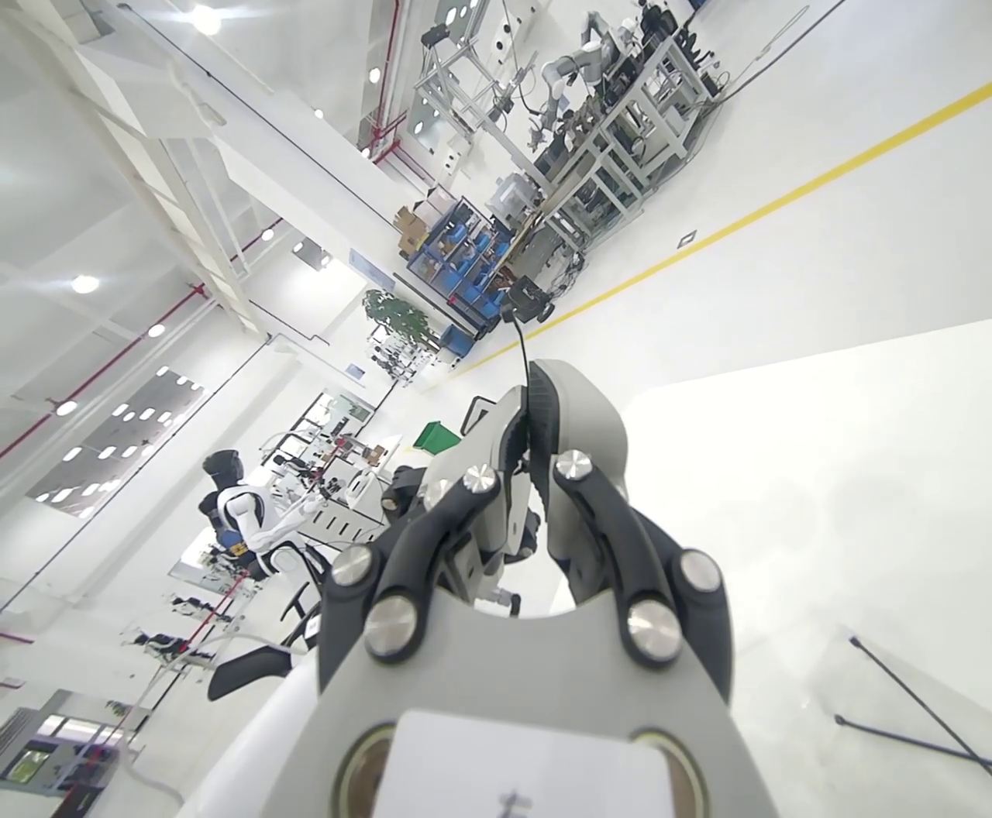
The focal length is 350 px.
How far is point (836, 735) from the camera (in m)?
0.224
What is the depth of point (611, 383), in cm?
202.7
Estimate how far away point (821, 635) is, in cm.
25.9
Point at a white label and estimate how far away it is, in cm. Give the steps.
Pixel: (526, 765)
Endpoints: (386, 765), (669, 765)
Span in the image = 669 - 386 = 283 px
Real span ≈ 3.6 cm
Distance = focal length × real span / span in the image = 350 × 3.6 / 283 = 4.5 cm
